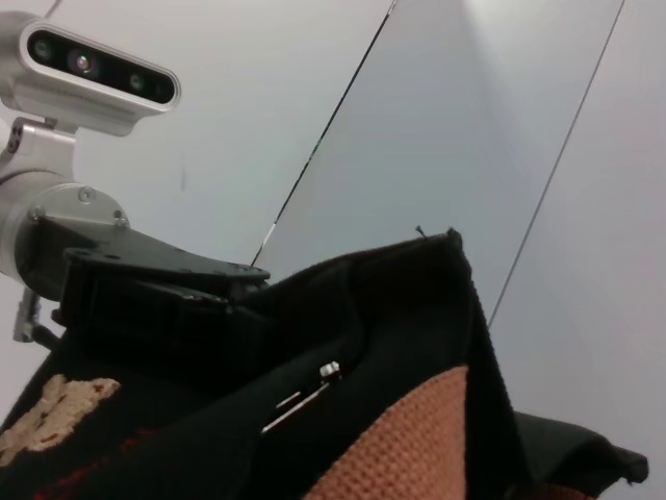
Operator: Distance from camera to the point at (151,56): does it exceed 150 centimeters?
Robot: No.
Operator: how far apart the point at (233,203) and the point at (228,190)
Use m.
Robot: 0.021 meters.
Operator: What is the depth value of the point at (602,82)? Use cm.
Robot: 74.3 centimeters.
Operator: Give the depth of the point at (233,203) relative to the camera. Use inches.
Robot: 35.5 inches.
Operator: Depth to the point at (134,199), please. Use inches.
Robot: 31.6 inches.
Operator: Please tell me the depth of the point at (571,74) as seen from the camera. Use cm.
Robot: 77.1 centimeters.
